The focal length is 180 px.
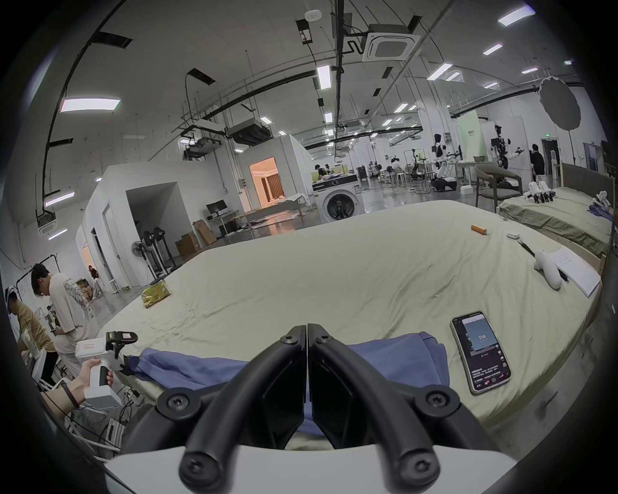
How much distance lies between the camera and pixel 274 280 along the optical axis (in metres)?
0.627

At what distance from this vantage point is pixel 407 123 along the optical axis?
21.686 feet

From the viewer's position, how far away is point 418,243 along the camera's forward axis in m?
0.578

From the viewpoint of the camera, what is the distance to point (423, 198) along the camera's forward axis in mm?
3810

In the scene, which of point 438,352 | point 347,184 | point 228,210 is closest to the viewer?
point 438,352

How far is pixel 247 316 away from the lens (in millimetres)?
461

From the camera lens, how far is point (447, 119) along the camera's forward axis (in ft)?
14.607

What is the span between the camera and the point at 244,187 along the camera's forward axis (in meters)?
7.069

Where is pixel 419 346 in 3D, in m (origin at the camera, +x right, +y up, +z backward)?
(0.171, -0.154, -0.224)

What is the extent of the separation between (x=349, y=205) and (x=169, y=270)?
446.9 cm

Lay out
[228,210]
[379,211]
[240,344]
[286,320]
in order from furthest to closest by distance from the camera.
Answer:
[228,210]
[379,211]
[286,320]
[240,344]

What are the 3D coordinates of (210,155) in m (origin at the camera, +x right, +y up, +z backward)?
(-4.008, 3.719, -6.093)

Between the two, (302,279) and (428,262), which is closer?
(428,262)

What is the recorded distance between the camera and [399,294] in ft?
1.249

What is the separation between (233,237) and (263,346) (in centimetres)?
573.5

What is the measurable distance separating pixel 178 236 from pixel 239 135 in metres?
4.084

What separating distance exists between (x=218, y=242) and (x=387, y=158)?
766.4cm

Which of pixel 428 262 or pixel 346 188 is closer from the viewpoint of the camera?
pixel 428 262

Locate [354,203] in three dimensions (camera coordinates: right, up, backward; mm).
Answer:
(580, 561, -2255)

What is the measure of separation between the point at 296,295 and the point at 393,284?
0.263 metres

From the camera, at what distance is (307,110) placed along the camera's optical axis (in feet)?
24.462

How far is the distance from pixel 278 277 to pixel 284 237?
1.746 feet

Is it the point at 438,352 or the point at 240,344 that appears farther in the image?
the point at 240,344
